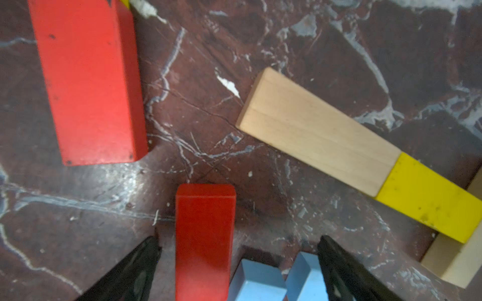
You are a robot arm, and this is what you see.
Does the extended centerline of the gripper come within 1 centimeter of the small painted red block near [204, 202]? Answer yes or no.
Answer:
no
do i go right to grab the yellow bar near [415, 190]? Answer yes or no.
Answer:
yes
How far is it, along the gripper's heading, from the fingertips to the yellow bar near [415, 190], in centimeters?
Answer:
1.9 centimeters
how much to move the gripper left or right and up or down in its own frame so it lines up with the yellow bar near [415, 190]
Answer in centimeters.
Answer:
10.8 centimeters to the right / 2.0 centimeters up
